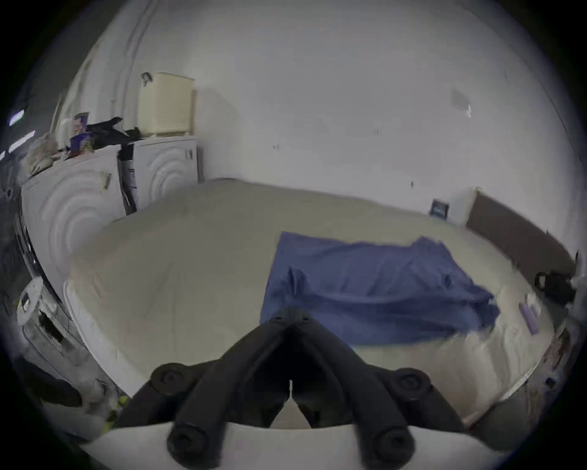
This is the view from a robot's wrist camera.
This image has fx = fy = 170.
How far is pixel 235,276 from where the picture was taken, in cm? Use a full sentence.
Pixel 235,276 is at a depth of 35 cm.
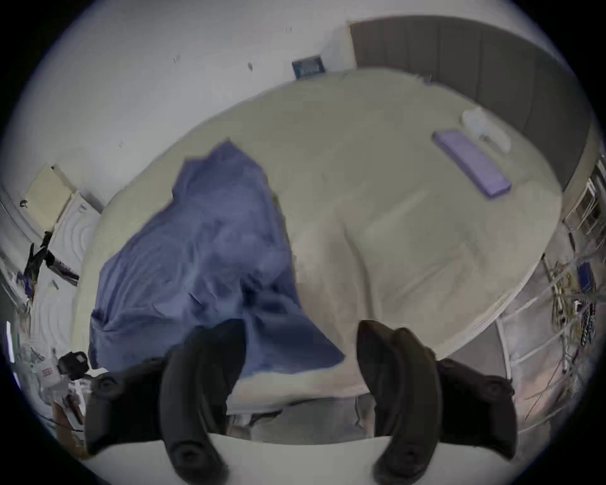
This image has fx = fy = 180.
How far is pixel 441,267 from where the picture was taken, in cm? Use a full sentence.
Pixel 441,267 is at a depth of 15 cm.
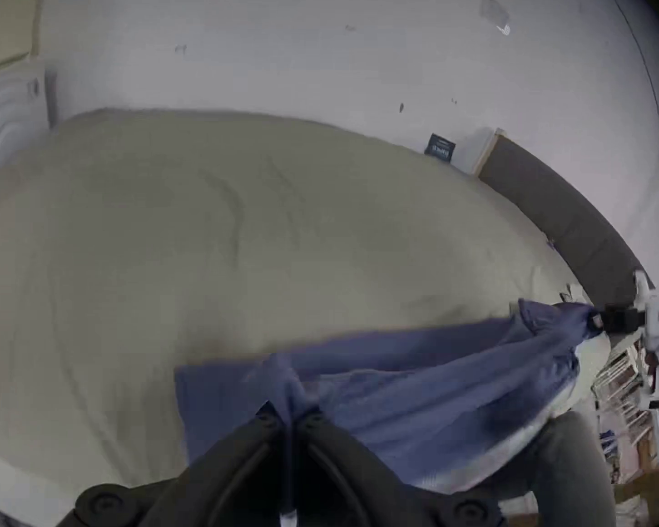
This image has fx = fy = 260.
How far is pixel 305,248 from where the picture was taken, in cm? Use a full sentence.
Pixel 305,248 is at a depth of 31 cm.
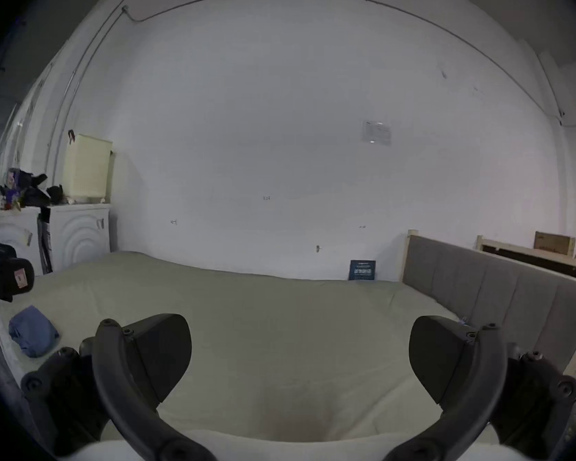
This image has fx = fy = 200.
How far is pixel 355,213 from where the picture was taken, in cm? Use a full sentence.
Pixel 355,213 is at a depth of 115 cm.
